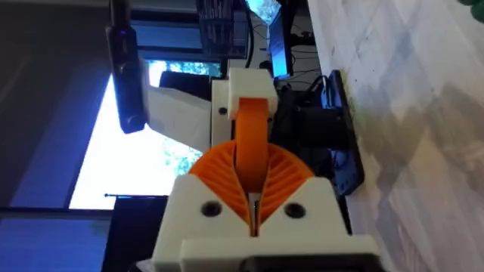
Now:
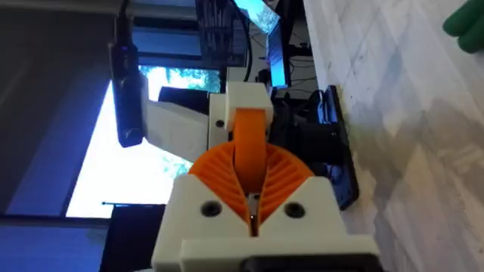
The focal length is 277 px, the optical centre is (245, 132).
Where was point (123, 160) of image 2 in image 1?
[125, 153]
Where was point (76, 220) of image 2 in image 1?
[78, 212]
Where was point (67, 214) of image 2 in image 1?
[70, 206]
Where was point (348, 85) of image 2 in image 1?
[352, 69]
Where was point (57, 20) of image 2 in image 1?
[55, 13]
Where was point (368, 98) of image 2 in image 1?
[374, 80]
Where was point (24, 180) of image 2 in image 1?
[26, 174]
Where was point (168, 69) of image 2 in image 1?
[168, 64]
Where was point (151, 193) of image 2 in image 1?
[153, 185]
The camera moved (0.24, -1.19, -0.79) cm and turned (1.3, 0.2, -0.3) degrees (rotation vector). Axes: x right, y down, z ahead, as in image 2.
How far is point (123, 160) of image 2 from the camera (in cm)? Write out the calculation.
Match in image 1: (125, 153)
Lens distortion: small
Without the rotation = (125, 153) rotated by (-1.3, -0.2, 0.3) degrees = (123, 159)
Parallax in y = 159 - 160 = -1 px, too small to triangulate
Depth ~ 319.9 cm
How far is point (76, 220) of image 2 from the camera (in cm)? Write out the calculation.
Match in image 1: (78, 212)
Lens distortion: small
Without the rotation = (78, 212) rotated by (-1.3, -0.2, 0.3) degrees = (75, 218)
Parallax in y = 218 - 220 = -2 px, too small to triangulate
Depth ~ 274.2 cm
